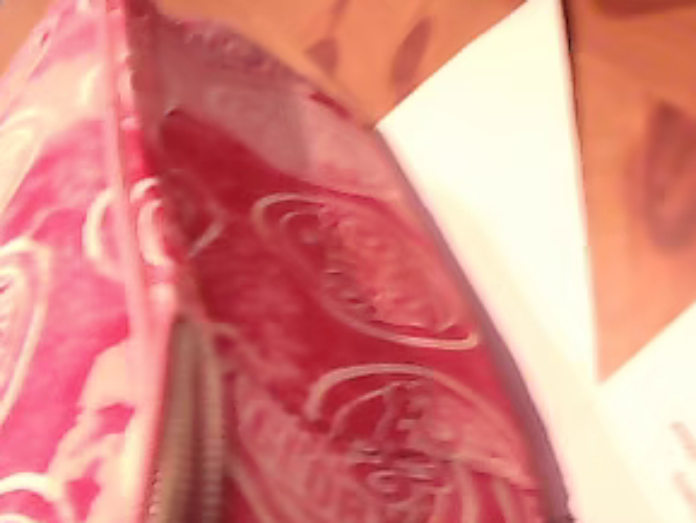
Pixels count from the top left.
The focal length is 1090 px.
Query: Which object lies further away from the lens, the spot at pixel (413, 90) or the spot at pixel (634, 259)?
Result: The spot at pixel (413, 90)
Query: How far from the spot at pixel (634, 259) is the spot at pixel (37, 51)? A rough figure will do. Write numbers in words.
Result: Seventeen centimetres
Query: Depth comparison between the spot at pixel (25, 104) and the spot at pixel (292, 271): which is farther?
Result: The spot at pixel (25, 104)
Query: Which lies at the greater depth: the spot at pixel (270, 157) or the spot at pixel (37, 51)?
Result: The spot at pixel (37, 51)
Query: Report the depth value at the spot at pixel (374, 292). A rough figure will do. Write numbers in words.
Result: Twenty-two centimetres
